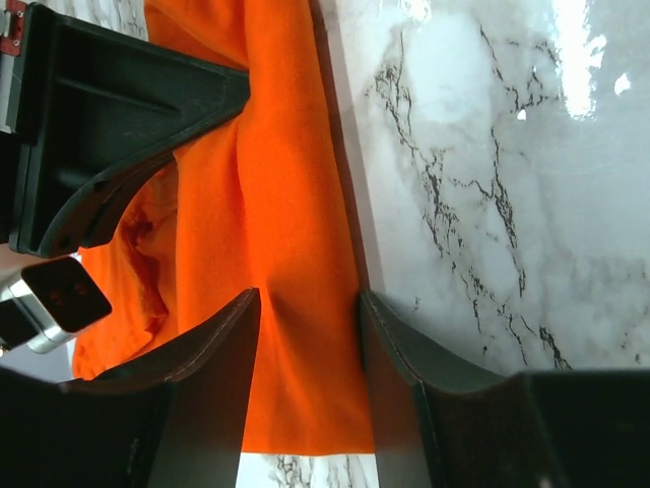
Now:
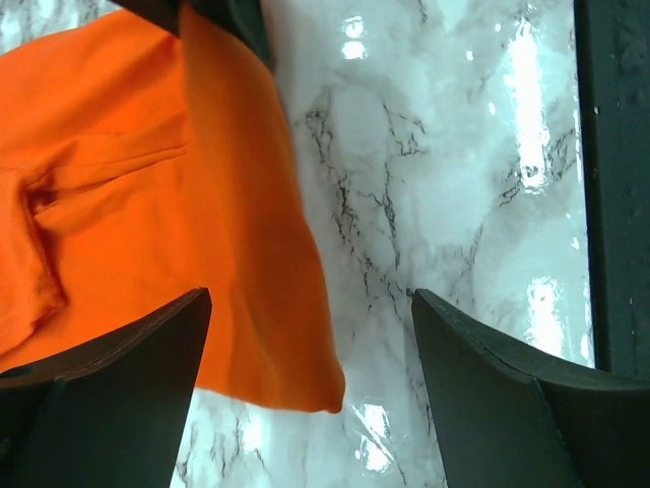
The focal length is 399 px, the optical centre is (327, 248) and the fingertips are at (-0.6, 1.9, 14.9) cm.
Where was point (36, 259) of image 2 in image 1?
[139, 281]
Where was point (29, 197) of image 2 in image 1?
[131, 232]
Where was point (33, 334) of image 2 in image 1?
[151, 341]
